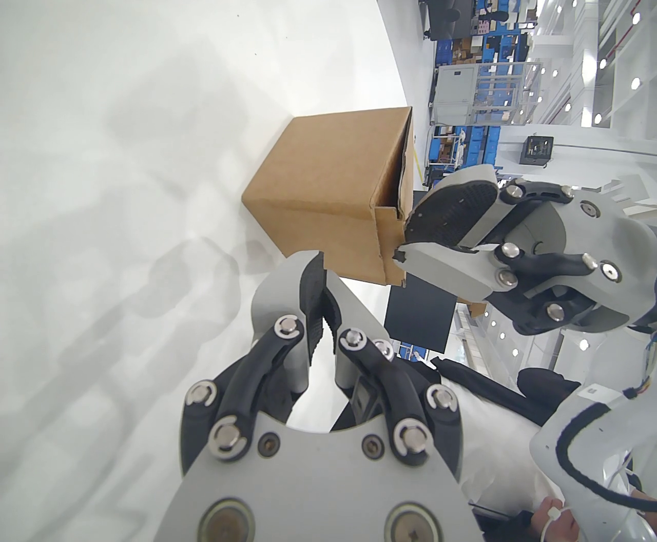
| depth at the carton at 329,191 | 12.7 centimeters |
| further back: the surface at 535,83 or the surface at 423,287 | The surface at 535,83 |
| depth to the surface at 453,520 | 4.8 centimeters |
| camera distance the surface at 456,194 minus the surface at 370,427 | 6.1 centimeters |
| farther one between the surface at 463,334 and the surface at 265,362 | The surface at 463,334 |
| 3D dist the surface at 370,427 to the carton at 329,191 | 10.5 centimeters |
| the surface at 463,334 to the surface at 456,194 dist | 753.0 centimeters |
